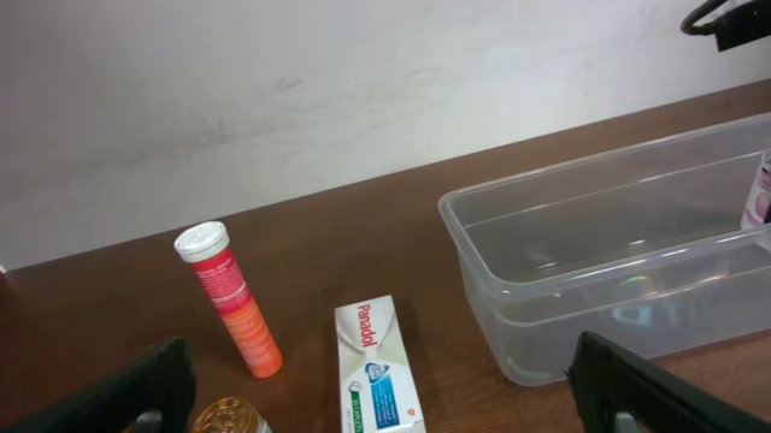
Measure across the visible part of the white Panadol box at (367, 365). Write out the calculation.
Physical size ≈ 4.9 cm
Opposite edges: (340, 367), (408, 364)
Size in pixels = sqrt((408 - 340)^2 + (367 - 364)^2) = 68 px
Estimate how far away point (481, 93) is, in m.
0.600
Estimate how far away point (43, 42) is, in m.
0.488
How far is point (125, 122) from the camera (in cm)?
54.2
